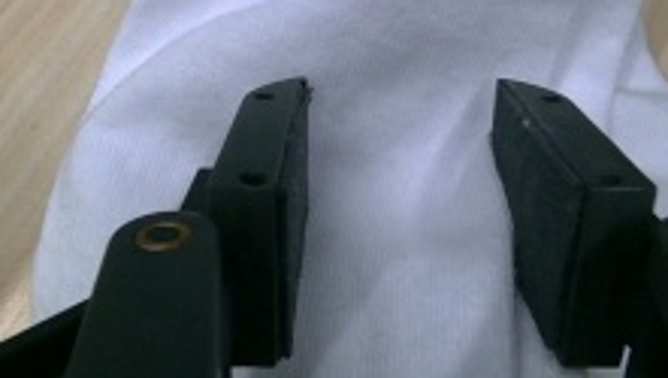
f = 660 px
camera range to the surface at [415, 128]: 0.100 m
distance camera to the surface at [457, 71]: 0.100 m
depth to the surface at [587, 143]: 0.075 m
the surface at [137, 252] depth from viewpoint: 0.064 m
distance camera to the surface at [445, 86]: 0.100 m
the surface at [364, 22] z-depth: 0.094 m
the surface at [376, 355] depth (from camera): 0.078 m
